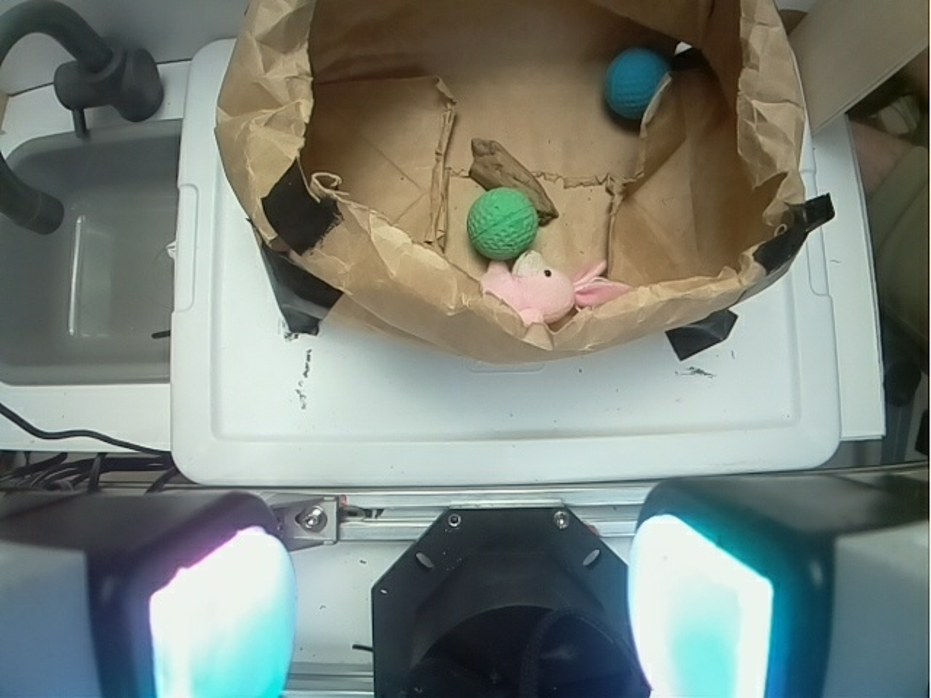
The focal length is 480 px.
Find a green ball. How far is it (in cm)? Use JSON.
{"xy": [502, 226], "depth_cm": 25.2}
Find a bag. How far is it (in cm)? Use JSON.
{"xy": [365, 262], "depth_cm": 17.4}
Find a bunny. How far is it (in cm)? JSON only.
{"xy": [541, 290], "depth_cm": 25.4}
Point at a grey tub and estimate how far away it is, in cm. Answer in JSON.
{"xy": [89, 262], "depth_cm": 36.8}
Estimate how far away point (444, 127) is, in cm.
28.7
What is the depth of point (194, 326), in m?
0.28
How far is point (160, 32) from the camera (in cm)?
29.0
